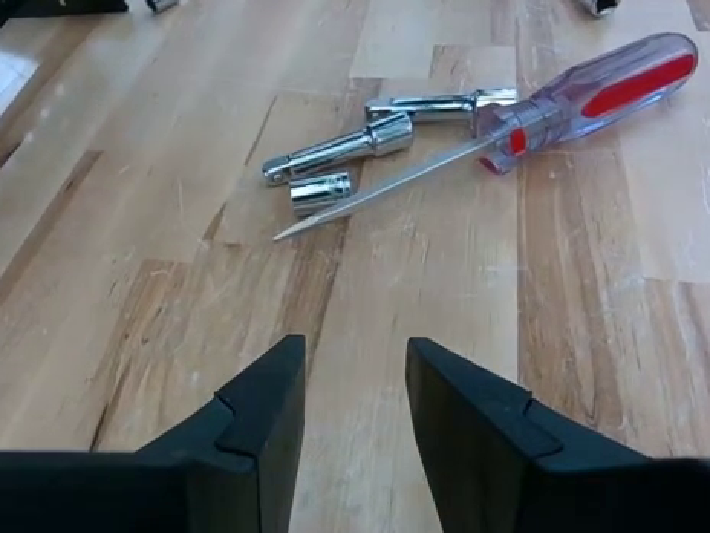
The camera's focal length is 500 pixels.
So how far is pixel (124, 316) from pixel (17, 60)?
1: 24.3 cm 2: 46.3 cm
1
Estimate how far pixel (77, 383) lies from pixel (690, 190) in the physical scene.
1: 12.3 cm 2: 25.6 cm
2
Based on this photo, what's the distance between pixel (674, 256) and pixel (651, 388)?
1: 3.3 cm 2: 9.9 cm 3: 5.7 cm 4: 1.9 cm
3
From this vantage point, how far off is pixel (77, 383)?
1: 29.2 cm 2: 6.6 cm 3: 17.8 cm 4: 10.8 cm
3
Could you check which is nearer to the camera, pixel (17, 60) or pixel (674, 256)?
1: pixel (17, 60) 2: pixel (674, 256)
2
Where along the depth axis is pixel (124, 316), counting from the camera?
1: 34.7 cm 2: 19.4 cm
2
